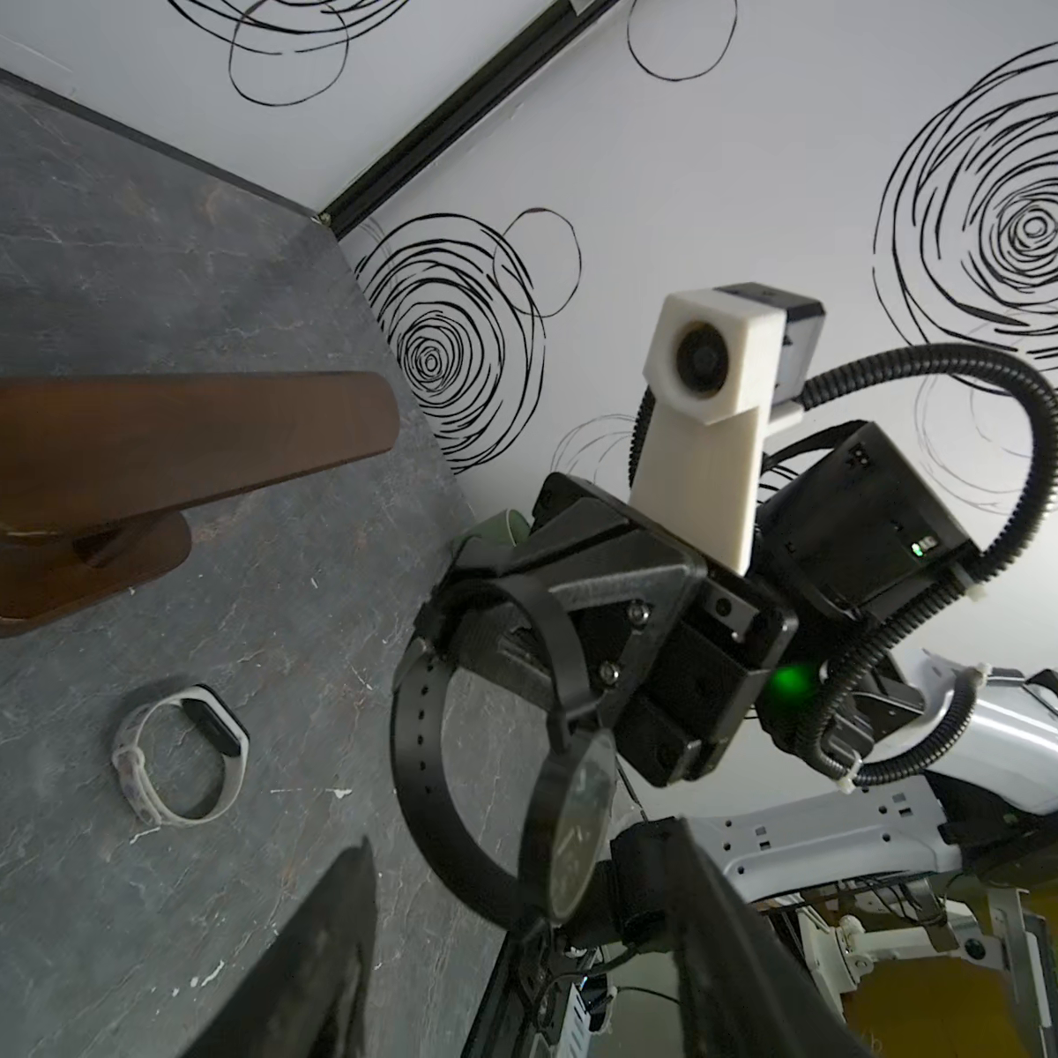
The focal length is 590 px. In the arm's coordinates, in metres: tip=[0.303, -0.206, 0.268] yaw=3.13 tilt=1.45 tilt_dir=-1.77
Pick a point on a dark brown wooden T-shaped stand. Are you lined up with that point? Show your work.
Dark brown wooden T-shaped stand: at (56, 472)
Where the gripper would land if lowered vertically: left of the image
Gap right in the image ≈ -0.078 m, after correcting for the viewing angle (in raw pixels, the point is right of the landing spot)
Gap up in the image ≈ 0.104 m
Image right, in the arm's axes = (cos(yaw), sin(yaw)) = (cos(3.13), sin(3.13)) = (-1.000, 0.012)
Image up, in the arm's axes = (-sin(yaw), cos(yaw)) = (-0.012, -1.000)
Move = gap right * image right + gap up * image up = -0.078 * (-1.000, 0.012) + 0.104 * (-0.012, -1.000) = (0.077, -0.105) m
Goal = tip + move = (0.303, -0.206) + (0.077, -0.105) = (0.380, -0.311) m
Length of the move = sqrt(0.077^2 + (-0.105)^2) = 0.130 m
Lined up (within 0.02 m)? 0.130 >= 0.02, so no
